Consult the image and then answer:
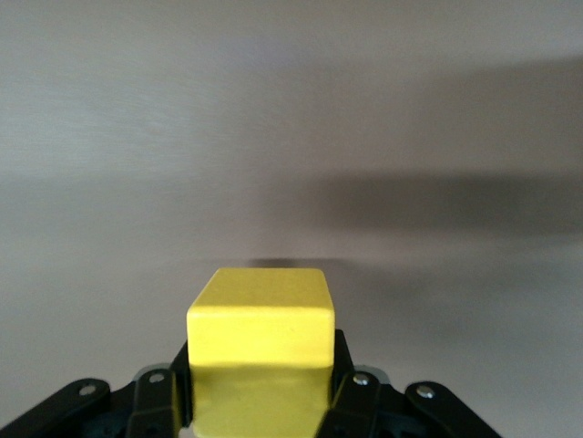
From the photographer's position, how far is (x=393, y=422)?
10.3 cm

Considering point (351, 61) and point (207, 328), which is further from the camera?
point (351, 61)

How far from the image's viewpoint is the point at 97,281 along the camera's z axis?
20.0 centimetres

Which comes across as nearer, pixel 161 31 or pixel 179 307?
pixel 161 31

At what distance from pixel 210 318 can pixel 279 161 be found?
0.10 metres

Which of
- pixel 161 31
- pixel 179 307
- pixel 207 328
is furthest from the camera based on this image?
pixel 179 307

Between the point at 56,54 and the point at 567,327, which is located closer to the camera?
the point at 56,54

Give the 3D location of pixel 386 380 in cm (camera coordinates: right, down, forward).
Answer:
(3.1, 5.3, 11.7)

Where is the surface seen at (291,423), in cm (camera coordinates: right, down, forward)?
(-0.1, 7.3, 12.7)

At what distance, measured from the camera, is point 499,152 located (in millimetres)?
192

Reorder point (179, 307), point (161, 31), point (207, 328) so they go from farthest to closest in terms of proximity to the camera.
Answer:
point (179, 307), point (161, 31), point (207, 328)

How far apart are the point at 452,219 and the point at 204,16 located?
17.1 cm

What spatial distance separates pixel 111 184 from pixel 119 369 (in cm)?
11.0

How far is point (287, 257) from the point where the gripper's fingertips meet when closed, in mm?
53

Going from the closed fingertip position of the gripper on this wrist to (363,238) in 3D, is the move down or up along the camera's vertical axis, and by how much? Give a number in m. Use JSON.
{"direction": "up", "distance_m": 0.050}

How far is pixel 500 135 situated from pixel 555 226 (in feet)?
0.20

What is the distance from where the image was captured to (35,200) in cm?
19.2

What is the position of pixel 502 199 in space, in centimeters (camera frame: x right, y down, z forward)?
(11.7, -1.2, 19.6)

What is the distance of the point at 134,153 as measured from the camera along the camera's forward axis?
0.19 meters

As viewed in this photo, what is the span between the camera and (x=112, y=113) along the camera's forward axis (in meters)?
0.19

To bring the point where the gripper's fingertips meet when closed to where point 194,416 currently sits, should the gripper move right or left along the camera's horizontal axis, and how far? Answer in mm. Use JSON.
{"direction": "left", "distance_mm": 25}

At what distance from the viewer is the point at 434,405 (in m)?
0.10

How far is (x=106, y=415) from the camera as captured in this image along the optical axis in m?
0.10

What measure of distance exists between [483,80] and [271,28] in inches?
4.51

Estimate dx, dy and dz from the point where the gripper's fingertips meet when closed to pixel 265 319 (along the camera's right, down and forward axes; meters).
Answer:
(0.001, -0.025, -0.040)

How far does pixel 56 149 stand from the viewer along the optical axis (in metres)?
0.19

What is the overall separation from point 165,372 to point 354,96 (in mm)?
155
